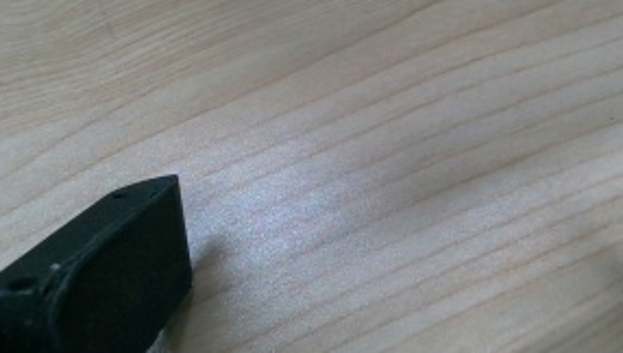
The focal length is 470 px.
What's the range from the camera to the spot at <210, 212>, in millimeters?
138
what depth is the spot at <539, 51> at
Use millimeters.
150
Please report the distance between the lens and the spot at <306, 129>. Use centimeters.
14.6
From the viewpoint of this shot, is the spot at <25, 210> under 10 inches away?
Yep.
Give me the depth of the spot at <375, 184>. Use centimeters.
13.6
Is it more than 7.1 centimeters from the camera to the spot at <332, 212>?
Yep.
